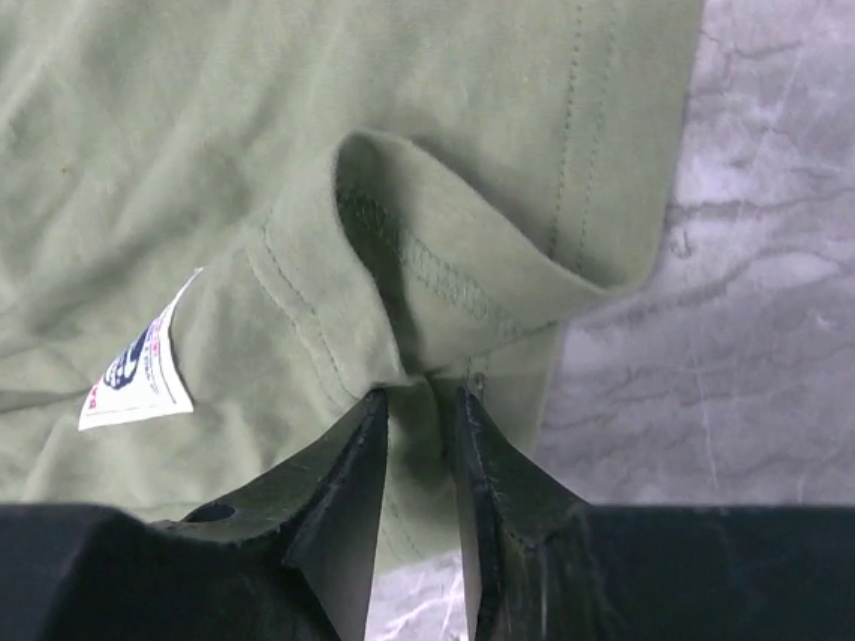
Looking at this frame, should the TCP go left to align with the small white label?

yes

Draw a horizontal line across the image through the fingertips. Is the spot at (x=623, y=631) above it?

No.

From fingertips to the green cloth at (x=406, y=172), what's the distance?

From the fingertips, the distance to the green cloth comes to 0.059 m.

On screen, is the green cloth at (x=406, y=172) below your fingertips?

No.

